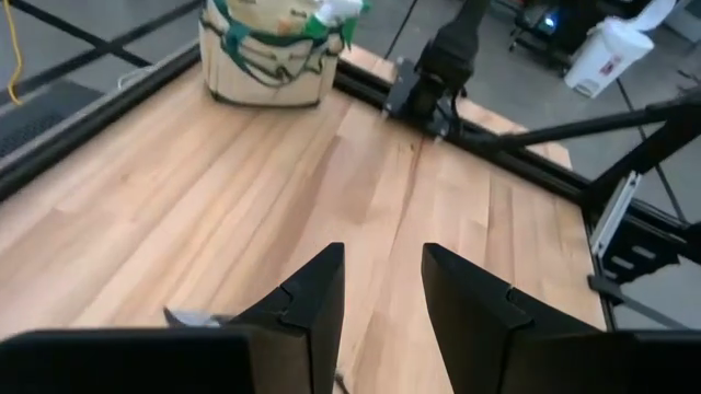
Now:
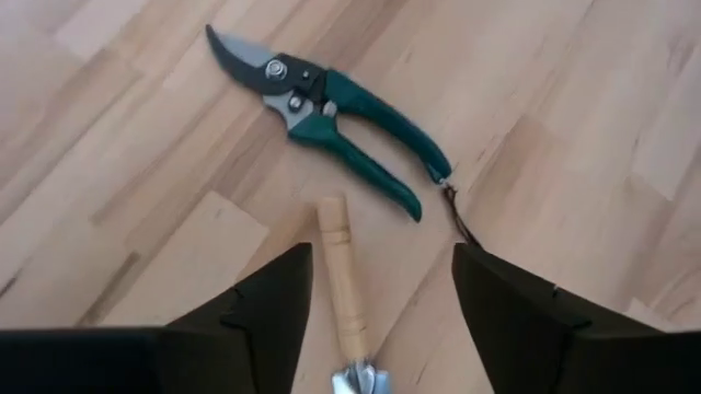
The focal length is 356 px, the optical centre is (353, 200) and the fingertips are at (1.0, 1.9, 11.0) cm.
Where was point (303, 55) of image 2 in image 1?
[228, 310]
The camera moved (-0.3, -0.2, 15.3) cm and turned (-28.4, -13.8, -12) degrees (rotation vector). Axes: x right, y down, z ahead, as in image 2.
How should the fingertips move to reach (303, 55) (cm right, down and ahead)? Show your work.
In image 1: (228, 310)
Lens distortion: small
Corrected for the turn = (228, 310) rotated by (28.4, 13.8, 12) degrees = (320, 111)
Shift in y = 111 − 55 = 56 px
Pixels from centre = 111 − 200 = -89 px
Depth = (focal length × move down − pixels from centre × move ahead) / shift = (356 × (-0.2) − (-89) × 15.3) / 56 = (-71.2 − (-1361.7)) / 56 = 1290.5 / 56 = 23.0 cm
Right of the camera = (x − centre x) × depth / focal length = (303 − 353) × 23.0 / 356 = -3.2 cm
Down from the camera = (y − centre y) × depth / focal length = (55 − 200) × 23.0 / 356 = -9.4 cm
From the fingertips = (right, down, depth) − fingertips = (-3.2, -9.4, 23.0) − (1.0, 1.9, 11.0) = (-4.2, -11.3, 12.0) cm
Between the fingers? no
